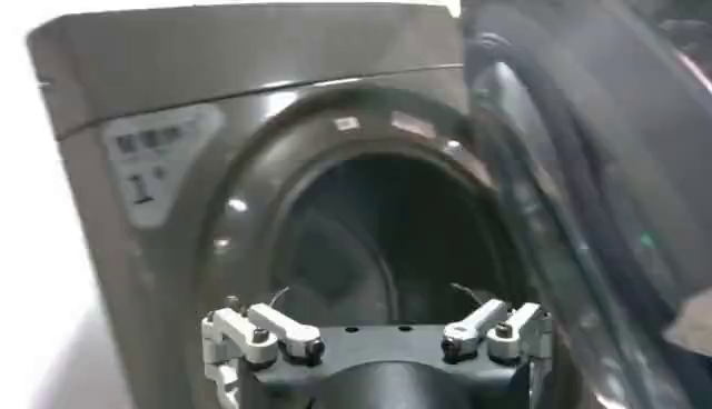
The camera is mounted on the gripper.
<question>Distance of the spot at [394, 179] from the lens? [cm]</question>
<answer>52.0 cm</answer>
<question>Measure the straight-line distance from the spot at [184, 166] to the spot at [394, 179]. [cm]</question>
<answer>27.0 cm</answer>
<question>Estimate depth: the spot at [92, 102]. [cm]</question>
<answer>39.4 cm</answer>
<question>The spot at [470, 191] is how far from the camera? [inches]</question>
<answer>21.5 in</answer>
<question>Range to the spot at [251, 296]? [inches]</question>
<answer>15.8 in</answer>
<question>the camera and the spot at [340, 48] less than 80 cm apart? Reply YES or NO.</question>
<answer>YES</answer>
